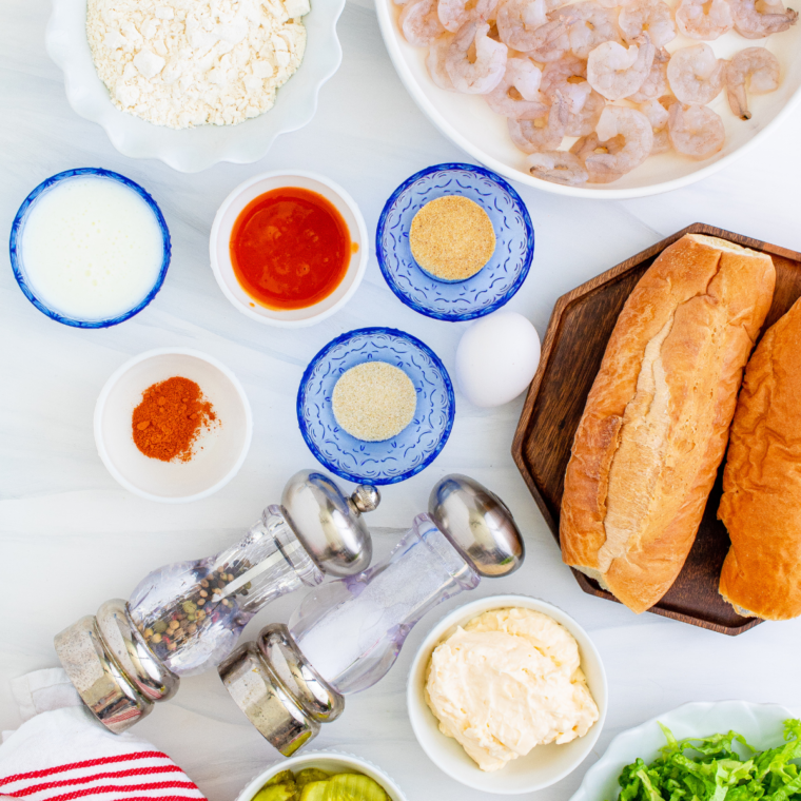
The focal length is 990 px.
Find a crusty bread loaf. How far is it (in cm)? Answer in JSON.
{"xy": [661, 414], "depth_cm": 52.8}
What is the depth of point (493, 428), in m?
0.599
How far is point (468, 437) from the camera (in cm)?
60.0
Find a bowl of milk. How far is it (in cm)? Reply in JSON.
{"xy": [90, 248], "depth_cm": 56.2}
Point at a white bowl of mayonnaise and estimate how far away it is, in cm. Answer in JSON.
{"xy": [508, 695], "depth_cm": 55.4}
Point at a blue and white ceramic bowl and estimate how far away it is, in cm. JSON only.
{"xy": [21, 226], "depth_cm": 55.5}
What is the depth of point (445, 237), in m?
0.577
